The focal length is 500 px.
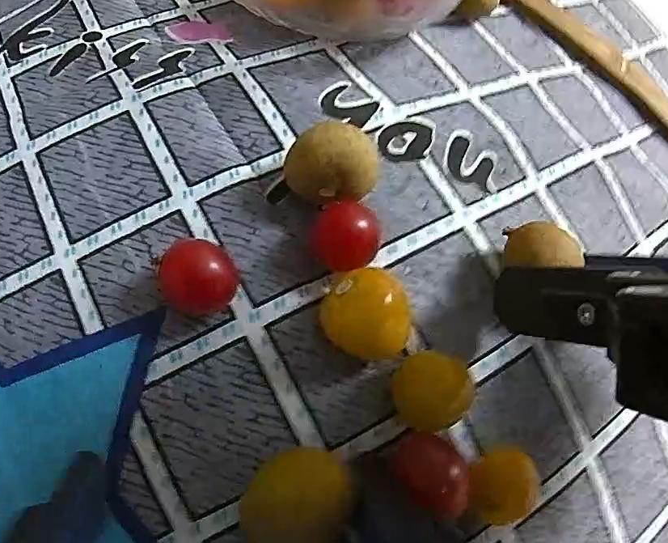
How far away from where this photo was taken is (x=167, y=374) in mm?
122

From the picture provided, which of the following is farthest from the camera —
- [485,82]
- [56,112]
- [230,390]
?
[485,82]

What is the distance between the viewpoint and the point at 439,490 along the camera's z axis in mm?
108

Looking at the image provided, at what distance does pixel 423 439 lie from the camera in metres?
0.12

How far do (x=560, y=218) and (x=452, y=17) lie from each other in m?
0.10

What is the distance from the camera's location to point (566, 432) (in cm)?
13.8

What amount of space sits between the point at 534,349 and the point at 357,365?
0.06 meters

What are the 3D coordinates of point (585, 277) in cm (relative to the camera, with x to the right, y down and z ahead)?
(6.0, 0.0, 10.8)

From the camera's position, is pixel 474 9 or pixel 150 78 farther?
pixel 474 9

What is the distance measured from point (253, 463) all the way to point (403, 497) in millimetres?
40

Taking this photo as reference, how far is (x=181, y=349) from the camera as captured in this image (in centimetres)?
12.5

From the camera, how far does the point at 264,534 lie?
99mm

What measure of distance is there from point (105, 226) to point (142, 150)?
2.8 cm

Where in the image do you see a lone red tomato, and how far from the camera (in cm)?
[198,274], 11.8 cm

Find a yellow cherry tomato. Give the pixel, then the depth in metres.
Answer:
[294,513], 0.099 metres

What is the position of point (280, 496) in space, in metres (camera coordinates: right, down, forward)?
(-0.010, 0.048, 0.100)

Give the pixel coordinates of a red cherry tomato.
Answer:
(429, 472)

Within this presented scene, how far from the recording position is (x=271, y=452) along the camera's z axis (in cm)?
12.0

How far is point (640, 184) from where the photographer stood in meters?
0.19

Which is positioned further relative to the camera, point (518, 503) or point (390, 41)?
point (390, 41)
